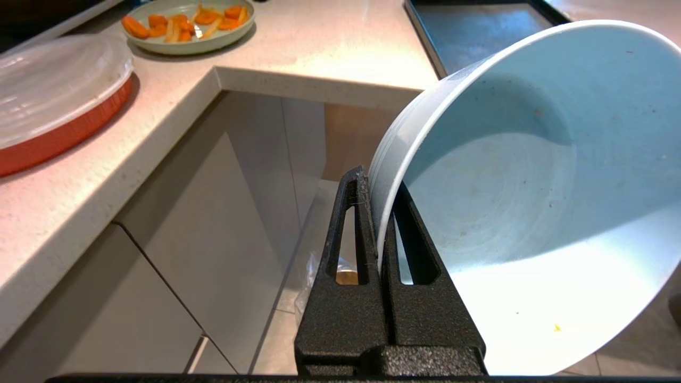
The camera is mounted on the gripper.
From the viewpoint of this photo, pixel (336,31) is 0.562 m away.
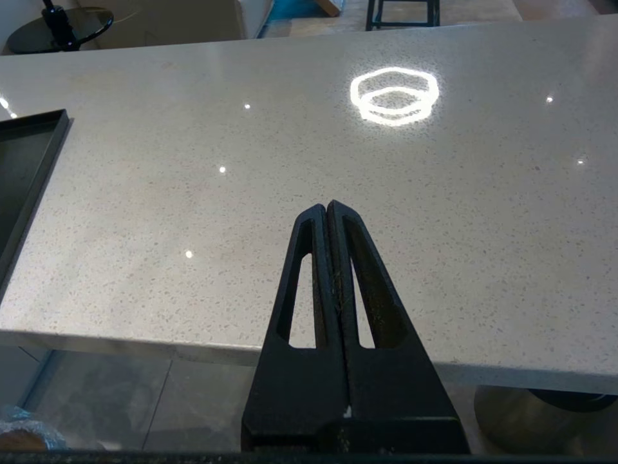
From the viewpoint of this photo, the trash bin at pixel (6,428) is 0.832 m away.
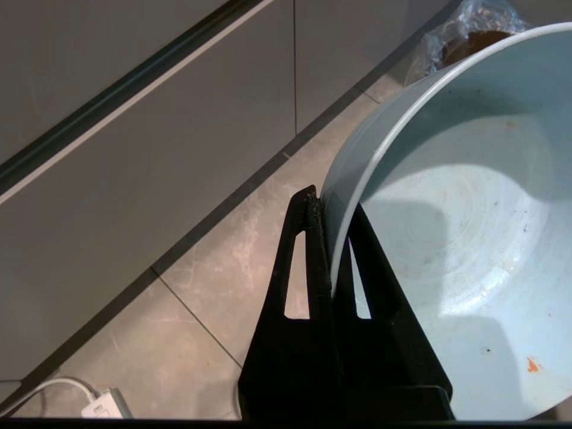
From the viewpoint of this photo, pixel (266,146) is 0.674 m away.
